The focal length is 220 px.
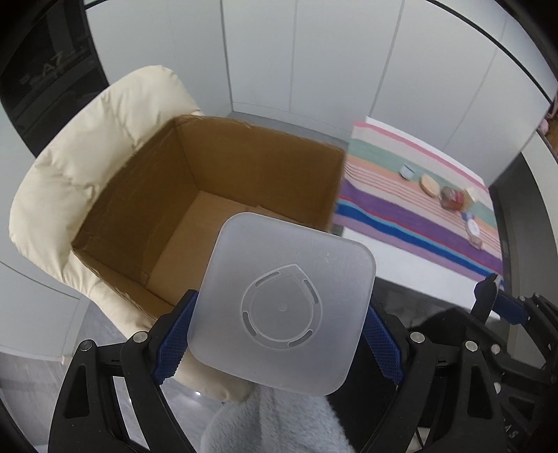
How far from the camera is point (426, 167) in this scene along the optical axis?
514 millimetres

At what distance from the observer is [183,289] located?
0.379m

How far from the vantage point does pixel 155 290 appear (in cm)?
37.6

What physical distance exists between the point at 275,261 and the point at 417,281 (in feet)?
1.313

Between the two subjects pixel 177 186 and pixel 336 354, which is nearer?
pixel 336 354

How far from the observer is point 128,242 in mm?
315

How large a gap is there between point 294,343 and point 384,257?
362mm

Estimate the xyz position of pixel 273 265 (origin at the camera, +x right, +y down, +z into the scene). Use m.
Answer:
(-0.002, 0.014, 0.101)

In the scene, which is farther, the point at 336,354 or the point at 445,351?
the point at 336,354

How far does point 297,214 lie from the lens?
42.8 cm

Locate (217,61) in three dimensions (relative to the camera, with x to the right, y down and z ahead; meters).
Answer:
(-0.349, -1.009, 0.899)

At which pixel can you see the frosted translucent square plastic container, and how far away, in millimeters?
(283,310), 95 millimeters

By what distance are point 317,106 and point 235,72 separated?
22.03 inches

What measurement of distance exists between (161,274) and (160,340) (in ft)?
1.246

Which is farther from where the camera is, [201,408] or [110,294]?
[201,408]

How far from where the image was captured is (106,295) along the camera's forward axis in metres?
0.274

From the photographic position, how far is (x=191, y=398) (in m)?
0.596

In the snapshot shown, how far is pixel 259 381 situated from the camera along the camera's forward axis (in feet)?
0.286

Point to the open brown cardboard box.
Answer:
[209,181]
